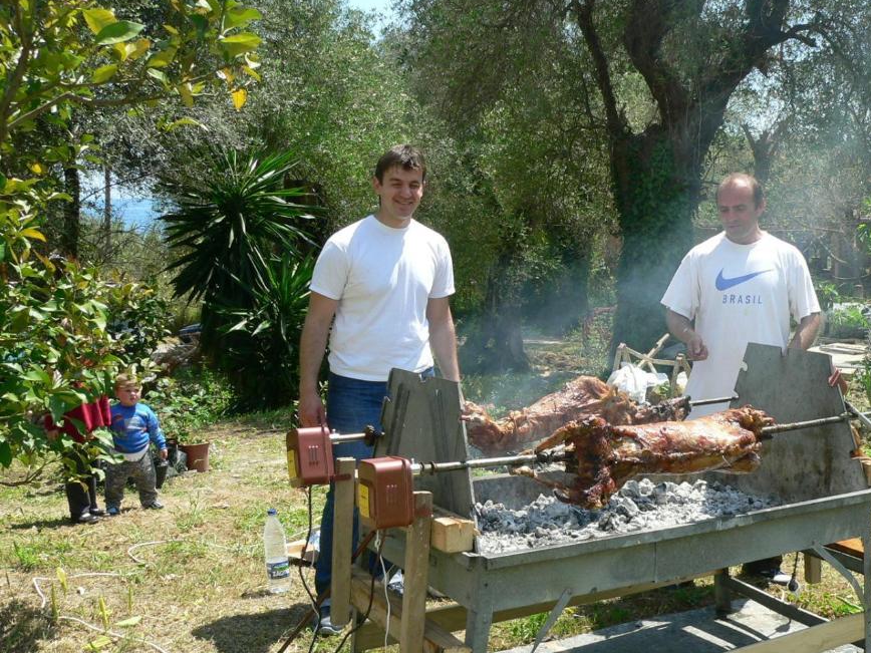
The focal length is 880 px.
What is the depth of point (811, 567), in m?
4.320
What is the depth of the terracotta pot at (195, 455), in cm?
782.4
